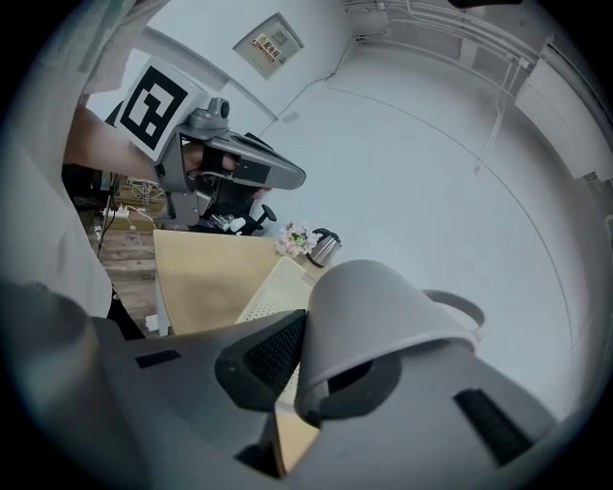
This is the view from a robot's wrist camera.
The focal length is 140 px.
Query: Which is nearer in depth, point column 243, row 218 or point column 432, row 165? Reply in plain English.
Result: Weighing point column 243, row 218 against point column 432, row 165 for camera distance, the nearer is point column 432, row 165.
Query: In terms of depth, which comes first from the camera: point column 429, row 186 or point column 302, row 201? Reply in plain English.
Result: Of point column 429, row 186 and point column 302, row 201, nearest the camera position is point column 429, row 186.
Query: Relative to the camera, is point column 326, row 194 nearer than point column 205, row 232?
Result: Nope
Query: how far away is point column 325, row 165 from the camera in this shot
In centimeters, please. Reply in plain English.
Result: As far as I can tell, point column 325, row 165 is 110.2cm from the camera.
